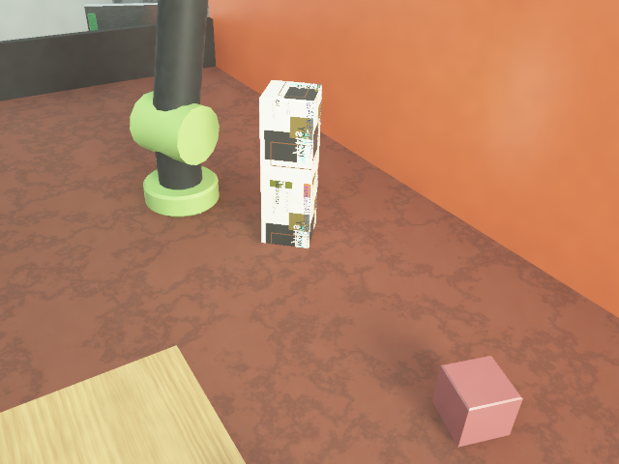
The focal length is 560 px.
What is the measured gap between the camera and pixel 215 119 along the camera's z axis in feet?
2.636

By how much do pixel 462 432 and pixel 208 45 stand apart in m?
1.152

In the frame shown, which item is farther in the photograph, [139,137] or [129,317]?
[139,137]

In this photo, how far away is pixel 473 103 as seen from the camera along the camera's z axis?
2.513 feet

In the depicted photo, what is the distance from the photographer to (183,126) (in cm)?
75.3

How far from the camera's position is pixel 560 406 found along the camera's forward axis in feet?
1.845

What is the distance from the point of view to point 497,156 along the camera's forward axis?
75.8 centimetres

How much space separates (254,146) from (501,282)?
52.0 centimetres

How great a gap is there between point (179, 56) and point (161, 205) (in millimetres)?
214

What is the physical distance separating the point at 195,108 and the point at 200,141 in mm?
50

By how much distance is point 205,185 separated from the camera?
0.841m

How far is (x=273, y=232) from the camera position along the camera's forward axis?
0.768 meters

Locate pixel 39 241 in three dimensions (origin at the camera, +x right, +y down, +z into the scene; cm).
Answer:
(-37.0, 1.3, 76.8)

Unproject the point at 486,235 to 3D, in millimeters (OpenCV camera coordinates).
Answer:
(257, 5, 816)

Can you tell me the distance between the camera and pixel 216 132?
815 mm

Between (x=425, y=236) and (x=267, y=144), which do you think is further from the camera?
(x=425, y=236)

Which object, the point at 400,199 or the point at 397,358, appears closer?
the point at 397,358
